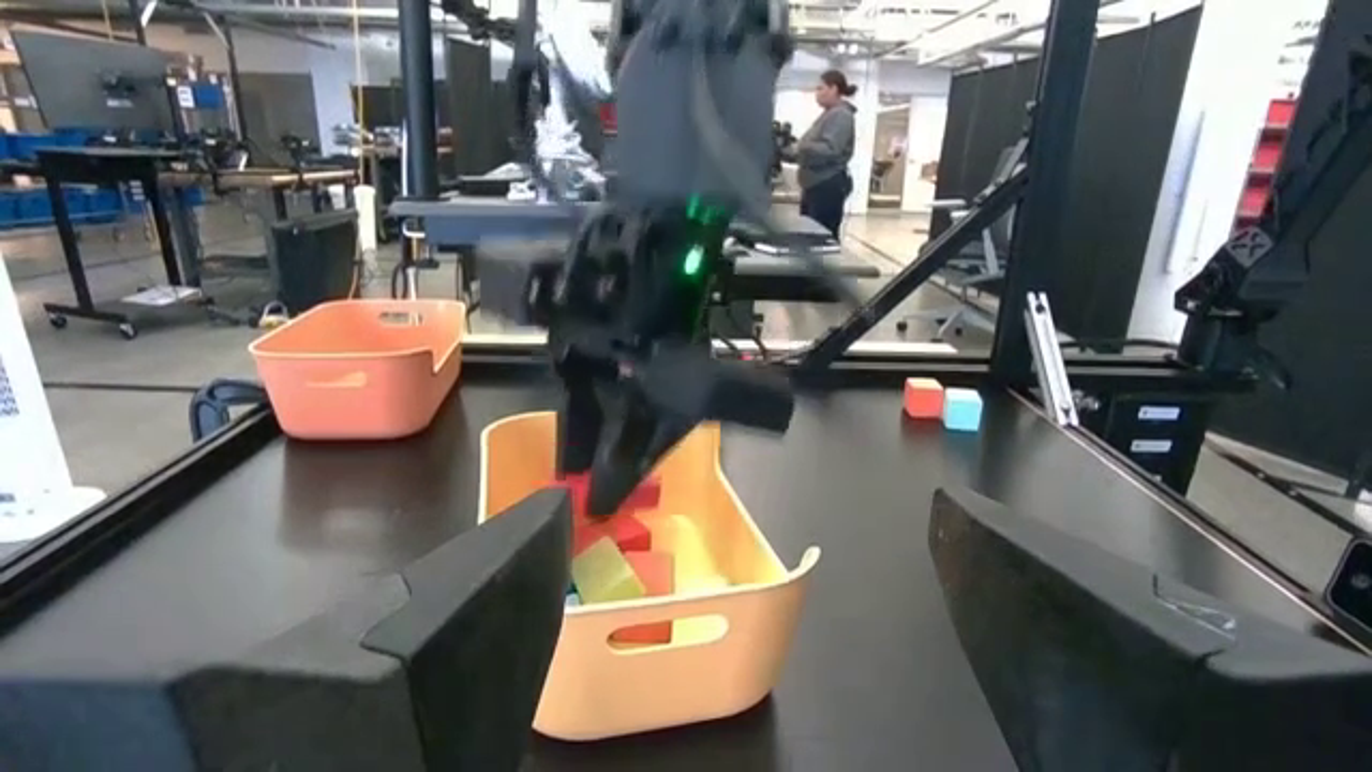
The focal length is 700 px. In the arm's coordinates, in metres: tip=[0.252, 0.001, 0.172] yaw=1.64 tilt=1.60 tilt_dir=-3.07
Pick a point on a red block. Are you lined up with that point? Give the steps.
Red block: at (659, 567)
Going straight down, the gripper lands: below the picture
Offset right in the picture: about -0.024 m
Offset up in the picture: about 0.240 m
Picture right, in the arm's axes = (cos(yaw), sin(yaw)) = (cos(1.64), sin(1.64)) = (-0.069, 0.998)
Picture up, in the arm's axes = (-sin(yaw), cos(yaw)) = (-0.998, -0.069)
Move = offset right * picture right + offset up * picture up = -0.024 * (-0.069, 0.998) + 0.240 * (-0.998, -0.069) = (-0.238, -0.041) m
New position = tip + move = (0.252, 0.001) + (-0.238, -0.041) = (0.014, -0.040) m
Distance to move = sqrt((-0.238)^2 + (-0.041)^2) = 0.242 m
Lined up (within 0.02 m)? 0.242 >= 0.02, so no
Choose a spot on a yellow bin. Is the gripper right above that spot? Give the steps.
Yellow bin: at (622, 689)
Going straight down, the gripper lands: below the picture
Offset right in the picture: about -0.033 m
Offset up in the picture: about 0.126 m
Picture right, in the arm's axes = (cos(yaw), sin(yaw)) = (cos(1.64), sin(1.64)) = (-0.069, 0.998)
Picture up, in the arm's axes = (-sin(yaw), cos(yaw)) = (-0.998, -0.069)
Move = offset right * picture right + offset up * picture up = -0.033 * (-0.069, 0.998) + 0.126 * (-0.998, -0.069) = (-0.123, -0.042) m
New position = tip + move = (0.252, 0.001) + (-0.123, -0.042) = (0.129, -0.041) m
Distance to move = sqrt((-0.123)^2 + (-0.042)^2) = 0.130 m
Lined up (within 0.02 m)? 0.130 >= 0.02, so no
